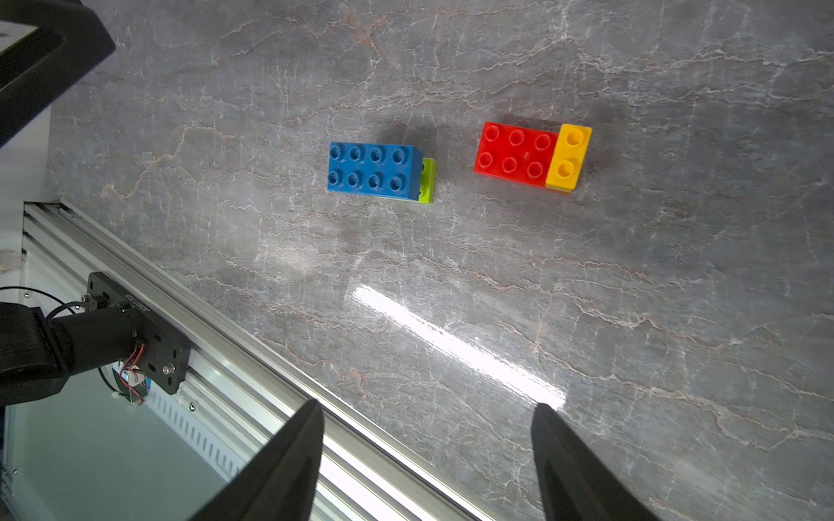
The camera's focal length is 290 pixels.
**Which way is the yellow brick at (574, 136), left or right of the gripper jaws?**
right

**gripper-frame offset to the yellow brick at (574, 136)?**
8.1 cm to the right / 6.9 cm up / 10.7 cm forward

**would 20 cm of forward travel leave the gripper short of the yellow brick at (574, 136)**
no

